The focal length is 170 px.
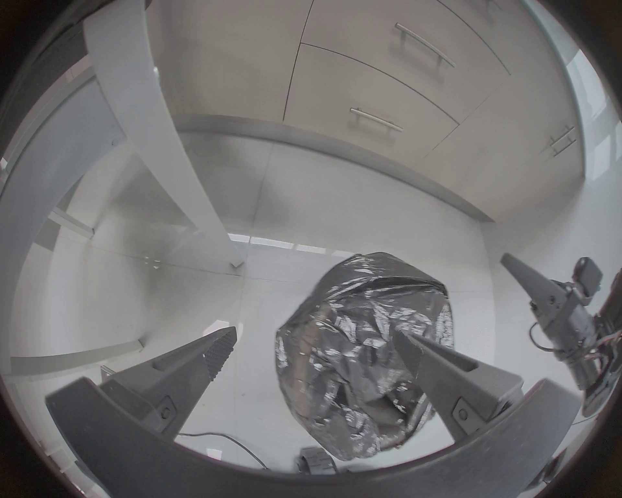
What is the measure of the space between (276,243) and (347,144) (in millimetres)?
418

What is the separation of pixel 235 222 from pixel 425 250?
25.57 inches

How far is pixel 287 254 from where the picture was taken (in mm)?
416

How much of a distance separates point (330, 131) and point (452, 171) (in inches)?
18.39

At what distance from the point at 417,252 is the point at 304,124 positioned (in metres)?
0.56

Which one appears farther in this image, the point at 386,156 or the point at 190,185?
the point at 386,156

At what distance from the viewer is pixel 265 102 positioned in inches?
13.36

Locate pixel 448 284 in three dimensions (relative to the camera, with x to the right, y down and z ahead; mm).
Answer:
(549, 142, 548)

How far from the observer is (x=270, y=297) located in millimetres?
371

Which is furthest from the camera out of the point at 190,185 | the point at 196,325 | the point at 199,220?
the point at 196,325

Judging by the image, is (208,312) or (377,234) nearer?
(208,312)

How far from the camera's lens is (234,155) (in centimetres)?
46.5

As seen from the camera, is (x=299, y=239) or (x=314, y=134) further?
(x=314, y=134)

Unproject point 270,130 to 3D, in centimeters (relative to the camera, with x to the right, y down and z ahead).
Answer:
(-13.7, -39.9, 48.6)

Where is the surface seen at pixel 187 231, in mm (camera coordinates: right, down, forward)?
(-309, -43, 360)

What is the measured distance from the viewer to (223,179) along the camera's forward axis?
431 millimetres

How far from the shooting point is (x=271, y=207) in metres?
0.45

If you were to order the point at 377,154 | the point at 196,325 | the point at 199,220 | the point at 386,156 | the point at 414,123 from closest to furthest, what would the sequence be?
the point at 199,220, the point at 196,325, the point at 414,123, the point at 386,156, the point at 377,154

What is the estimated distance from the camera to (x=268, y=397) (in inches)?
11.76

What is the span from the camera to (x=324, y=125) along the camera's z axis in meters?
0.41

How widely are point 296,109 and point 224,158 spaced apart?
26.4 centimetres

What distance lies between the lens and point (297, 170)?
507mm

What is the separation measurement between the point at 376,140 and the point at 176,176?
52.1 cm
